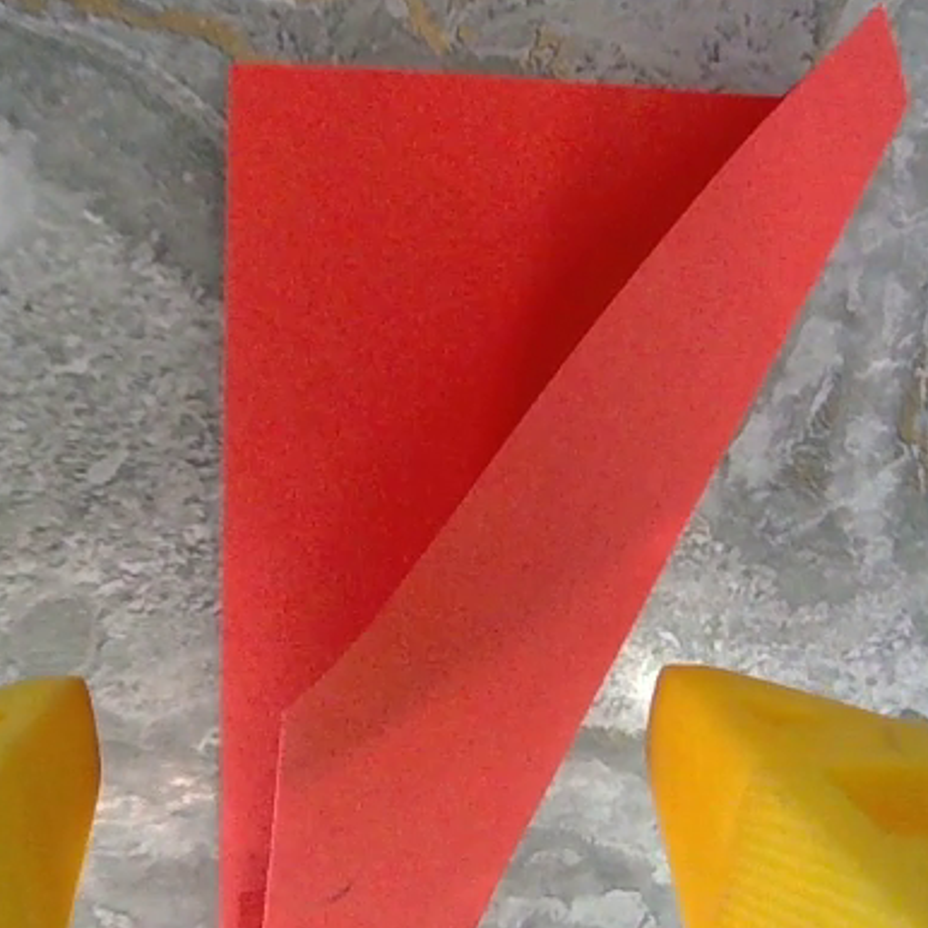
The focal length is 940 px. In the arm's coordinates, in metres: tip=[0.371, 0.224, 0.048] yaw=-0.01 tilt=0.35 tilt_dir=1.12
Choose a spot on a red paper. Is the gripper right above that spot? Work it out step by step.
Red paper: at (515, 296)
Going straight down, the gripper lands at: (367, 691)
Error right in the picture: about 0.024 m
Error up in the picture: about 0.040 m
Picture right, in the arm's axes = (cos(yaw), sin(yaw)) = (cos(-0.01), sin(-0.01)) = (1.000, -0.010)
Picture up, in the arm's axes = (-sin(yaw), cos(yaw)) = (0.010, 1.000)
Move = error right * picture right + error up * picture up = 0.024 * (1.000, -0.010) + 0.040 * (0.010, 1.000) = (0.024, 0.040) m
New position = tip + move = (0.371, 0.224) + (0.024, 0.040) = (0.395, 0.264) m
Length of the move = sqrt(0.024^2 + 0.040^2) = 0.047 m
Lined up (within 0.02 m)? 0.047 >= 0.02, so no
